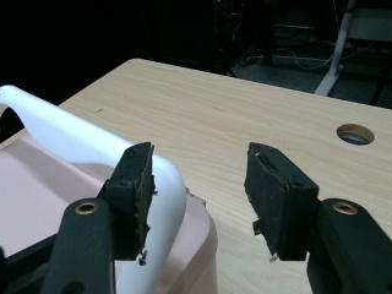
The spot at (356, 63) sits 175 centimeters from the camera.
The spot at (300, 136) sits 43 centimeters from the camera.
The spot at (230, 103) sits 51 centimeters from the camera.
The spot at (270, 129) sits 45 centimeters from the camera.
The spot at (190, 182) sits 38 centimeters from the camera.
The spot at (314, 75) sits 170 centimeters from the camera.
